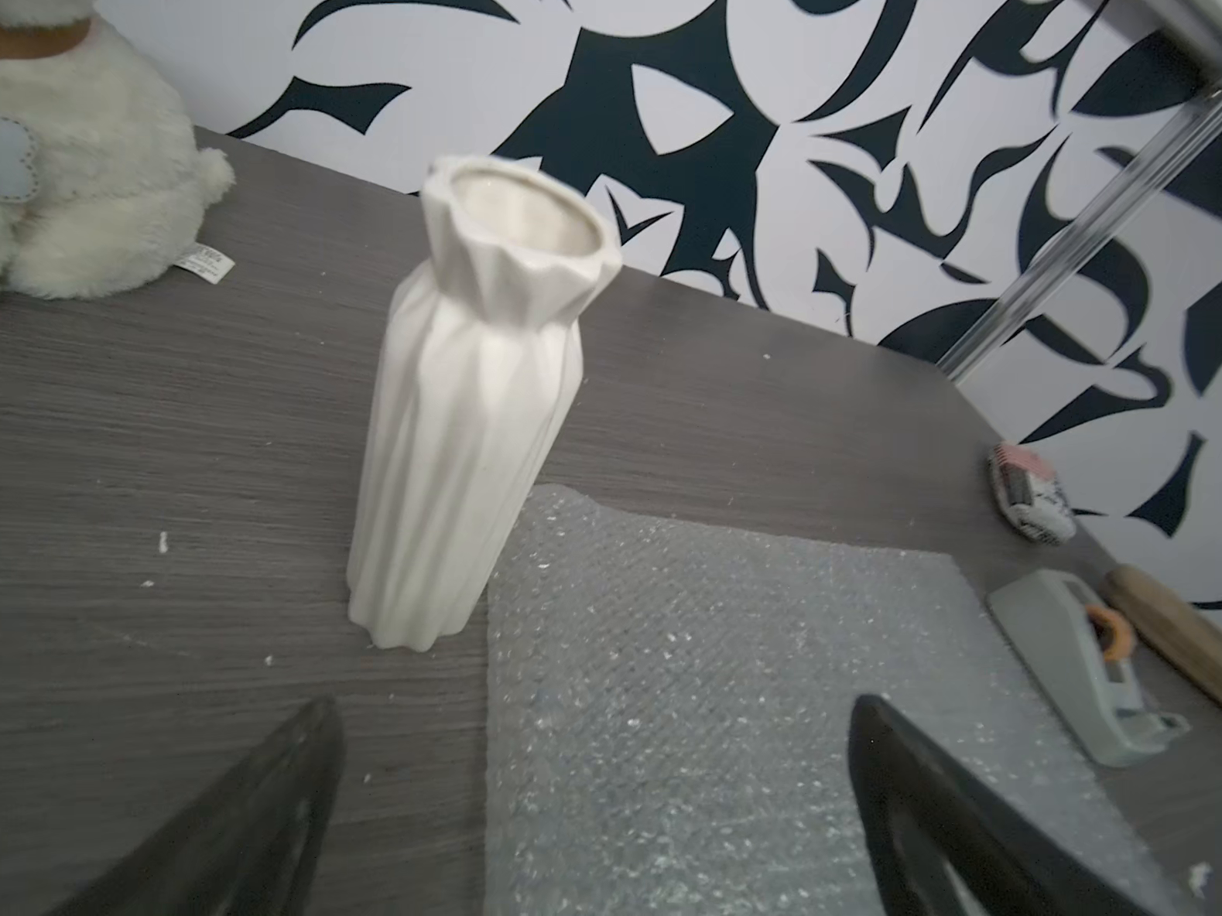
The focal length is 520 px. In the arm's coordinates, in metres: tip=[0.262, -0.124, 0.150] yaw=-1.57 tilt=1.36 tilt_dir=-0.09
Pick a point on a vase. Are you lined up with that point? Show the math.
Vase: at (480, 353)
Spot straight below the gripper: (424, 899)
Offset right in the image: about -0.035 m (as if seen from straight overhead; perspective puts the point's pixel right of the landing spot)
Offset up in the image: about 0.079 m
Image right, in the arm's axes = (cos(yaw), sin(yaw)) = (cos(-1.57), sin(-1.57)) = (0.001, -1.000)
Image up, in the arm's axes = (-sin(yaw), cos(yaw)) = (1.000, 0.001)
Move = offset right * image right + offset up * image up = -0.035 * (0.001, -1.000) + 0.079 * (1.000, 0.001) = (0.079, 0.035) m
Goal = tip + move = (0.262, -0.124) + (0.079, 0.035) = (0.341, -0.089) m
Length of the move = sqrt(0.079^2 + 0.035^2) = 0.086 m
Lined up (within 0.02 m)? 0.086 >= 0.02, so no
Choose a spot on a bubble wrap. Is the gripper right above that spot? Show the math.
Bubble wrap: at (687, 650)
Spot straight below the gripper: (424, 899)
Offset right in the image: about 0.116 m
Offset up in the image: about 0.106 m
Image right, in the arm's axes = (cos(yaw), sin(yaw)) = (cos(-1.57), sin(-1.57)) = (0.001, -1.000)
Image up, in the arm's axes = (-sin(yaw), cos(yaw)) = (1.000, 0.001)
Move = offset right * image right + offset up * image up = 0.116 * (0.001, -1.000) + 0.106 * (1.000, 0.001) = (0.106, -0.116) m
Goal = tip + move = (0.262, -0.124) + (0.106, -0.116) = (0.368, -0.240) m
Length of the move = sqrt(0.106^2 + (-0.116)^2) = 0.157 m
Lined up (within 0.02 m)? 0.157 >= 0.02, so no
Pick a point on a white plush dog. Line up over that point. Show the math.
White plush dog: at (94, 247)
Spot straight below the gripper: (424, 899)
Offset right in the image: about -0.230 m
Offset up in the image: about 0.222 m
Image right, in the arm's axes = (cos(yaw), sin(yaw)) = (cos(-1.57), sin(-1.57)) = (0.001, -1.000)
Image up, in the arm's axes = (-sin(yaw), cos(yaw)) = (1.000, 0.001)
Move = offset right * image right + offset up * image up = -0.230 * (0.001, -1.000) + 0.222 * (1.000, 0.001) = (0.222, 0.230) m
Goal = tip + move = (0.262, -0.124) + (0.222, 0.230) = (0.484, 0.106) m
Length of the move = sqrt(0.222^2 + 0.230^2) = 0.320 m
Lined up already (within 0.02 m)? 0.320 >= 0.02, so no
